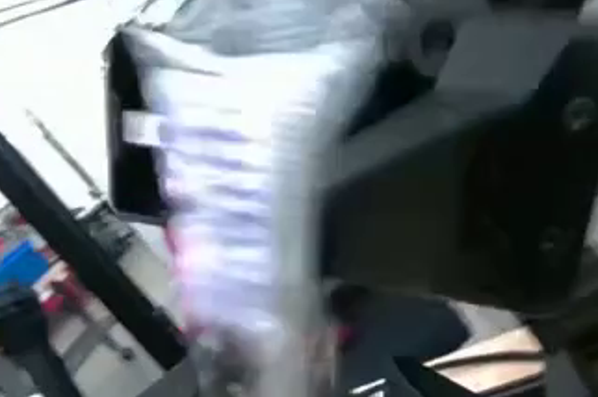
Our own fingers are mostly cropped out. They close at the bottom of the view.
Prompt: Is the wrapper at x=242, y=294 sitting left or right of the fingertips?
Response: left

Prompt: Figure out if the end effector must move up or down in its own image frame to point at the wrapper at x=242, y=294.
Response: up

